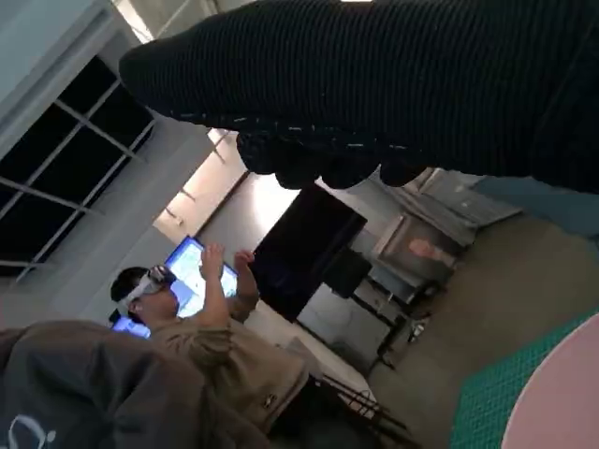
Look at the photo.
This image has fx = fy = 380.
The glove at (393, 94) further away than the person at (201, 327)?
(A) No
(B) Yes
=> A
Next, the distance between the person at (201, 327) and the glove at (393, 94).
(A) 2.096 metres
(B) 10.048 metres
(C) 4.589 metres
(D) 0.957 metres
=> D
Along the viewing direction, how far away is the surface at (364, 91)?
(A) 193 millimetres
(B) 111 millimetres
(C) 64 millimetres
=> C
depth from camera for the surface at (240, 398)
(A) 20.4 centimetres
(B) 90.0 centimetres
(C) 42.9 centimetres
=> B
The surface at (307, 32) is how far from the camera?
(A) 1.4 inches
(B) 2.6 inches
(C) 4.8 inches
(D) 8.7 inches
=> B
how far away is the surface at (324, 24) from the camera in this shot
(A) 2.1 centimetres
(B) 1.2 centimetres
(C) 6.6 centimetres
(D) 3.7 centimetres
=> C
